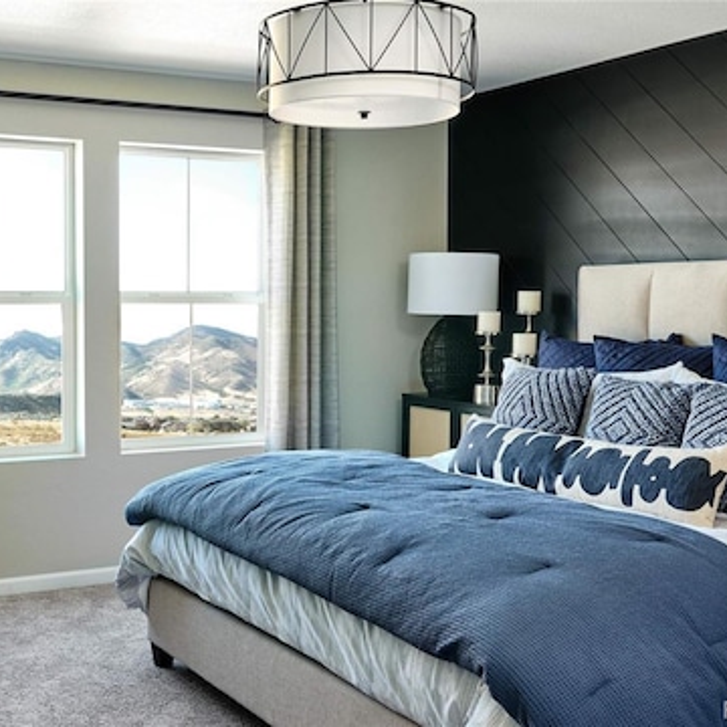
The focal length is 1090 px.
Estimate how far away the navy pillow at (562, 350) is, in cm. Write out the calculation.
Edges: (537, 351), (595, 355)
Real size ≈ 24.2 cm
Size in the image = sqrt((595 - 537)^2 + (355 - 351)^2) = 58 px
Depth = focal length * real size / size in the image = 1090 * 24.2 / 58 = 454.8 cm
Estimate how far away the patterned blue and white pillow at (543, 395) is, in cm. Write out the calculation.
Edges: (496, 399), (587, 399)
Real size ≈ 34.2 cm
Size in the image = 587 - 496 = 91 px
Depth = focal length * real size / size in the image = 1090 * 34.2 / 91 = 409.6 cm
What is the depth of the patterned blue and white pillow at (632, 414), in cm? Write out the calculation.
Edges: (590, 404), (687, 418)
Real size ≈ 33.3 cm
Size in the image = sqrt((687 - 590)^2 + (418 - 404)^2) = 98 px
Depth = focal length * real size / size in the image = 1090 * 33.3 / 98 = 370.4 cm
